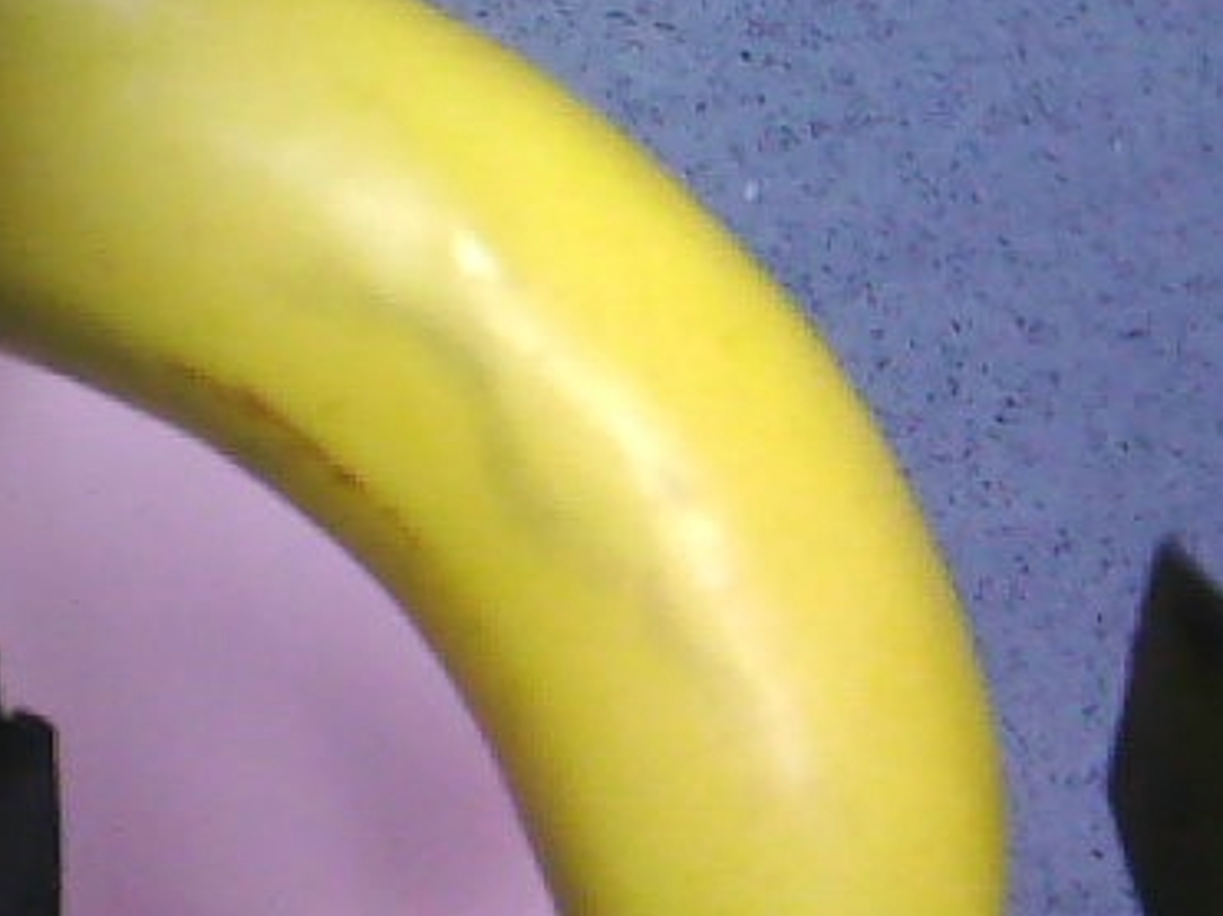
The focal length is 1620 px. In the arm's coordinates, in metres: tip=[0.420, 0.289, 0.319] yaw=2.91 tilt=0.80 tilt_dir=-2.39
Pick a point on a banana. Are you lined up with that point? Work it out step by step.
Banana: at (1, 90)
Spot straight below the gripper: (584, 743)
Gap right in the picture ≈ -0.042 m
Gap up in the picture ≈ 0.044 m
Picture right, in the arm's axes = (cos(yaw), sin(yaw)) = (cos(2.91), sin(2.91)) = (-0.973, 0.230)
Picture up, in the arm's axes = (-sin(yaw), cos(yaw)) = (-0.230, -0.973)
Move = gap right × picture right + gap up × picture up = -0.042 × (-0.973, 0.230) + 0.044 × (-0.230, -0.973) = (0.031, -0.052) m
Target = tip + move = (0.420, 0.289) + (0.031, -0.052) = (0.451, 0.237) m
Distance to move = √(0.031² + (-0.052)²) = 0.061 m
Lined up (within 0.02 m)? 0.061 ≥ 0.02, so no
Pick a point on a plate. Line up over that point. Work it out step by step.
Plate: at (308, 914)
Spot straight below the gripper: (584, 743)
Gap right in the picture ≈ 0.050 m (measured parallel to the ground, though from here the point appears left of the landing spot)
Gap up in the picture ≈ -0.025 m
Picture right, in the arm's axes = (cos(yaw), sin(yaw)) = (cos(2.91), sin(2.91)) = (-0.973, 0.230)
Picture up, in the arm's axes = (-sin(yaw), cos(yaw)) = (-0.230, -0.973)
Move = gap right × picture right + gap up × picture up = 0.050 × (-0.973, 0.230) + (-0.025) × (-0.230, -0.973) = (-0.043, 0.036) m
Target = tip + move = (0.420, 0.289) + (-0.043, 0.036) = (0.377, 0.325) m
Distance to move = √((-0.043)² + 0.036²) = 0.056 m
Lined up before the move (within 0.02 m)? 0.056 ≥ 0.02, so no
